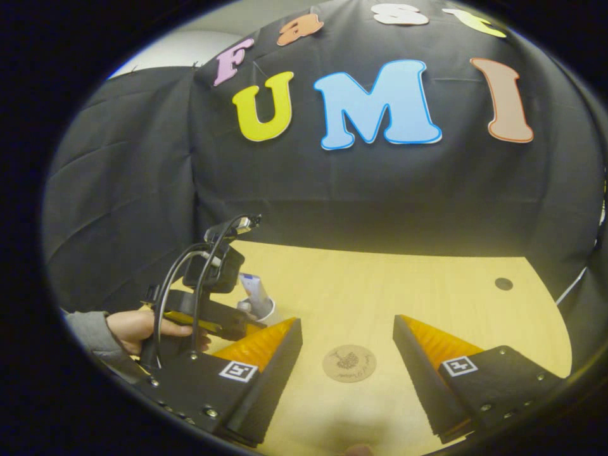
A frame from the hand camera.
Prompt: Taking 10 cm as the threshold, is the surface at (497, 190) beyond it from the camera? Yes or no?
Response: Yes.

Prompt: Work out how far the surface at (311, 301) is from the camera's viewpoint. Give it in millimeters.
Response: I'd estimate 438 mm.

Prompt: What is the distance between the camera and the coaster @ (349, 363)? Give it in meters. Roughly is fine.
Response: 0.26 m, roughly.

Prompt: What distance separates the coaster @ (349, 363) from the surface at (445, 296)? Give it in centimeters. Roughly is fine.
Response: About 27 cm apart.

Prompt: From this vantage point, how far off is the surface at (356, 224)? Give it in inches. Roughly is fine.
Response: About 25 in.

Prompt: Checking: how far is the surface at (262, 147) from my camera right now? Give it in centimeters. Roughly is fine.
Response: 71 cm or so.

